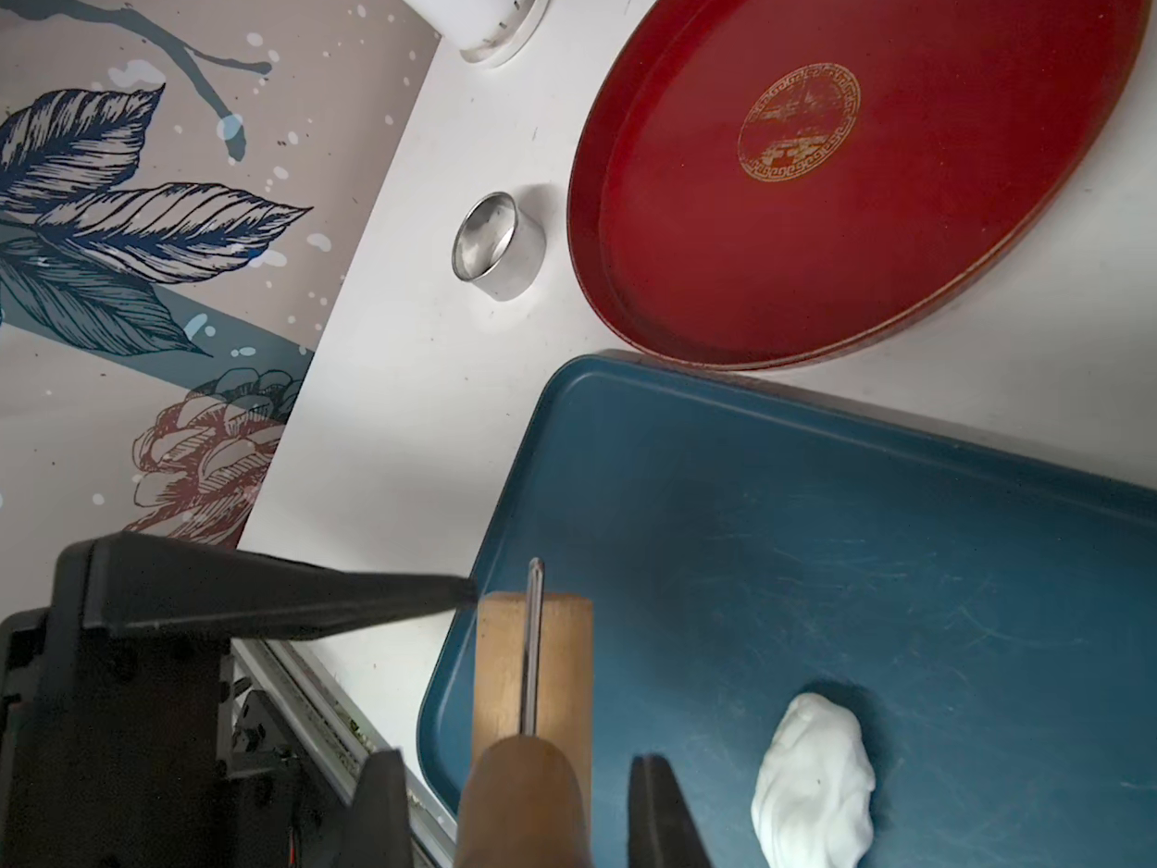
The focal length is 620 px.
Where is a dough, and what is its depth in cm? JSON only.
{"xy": [816, 775], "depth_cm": 23.9}
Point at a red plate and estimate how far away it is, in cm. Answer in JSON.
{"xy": [859, 92], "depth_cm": 33.9}
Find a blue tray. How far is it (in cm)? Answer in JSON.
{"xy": [1143, 682], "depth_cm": 20.7}
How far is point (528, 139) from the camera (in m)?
0.534
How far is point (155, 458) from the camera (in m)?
0.661
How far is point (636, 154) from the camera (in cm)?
44.0
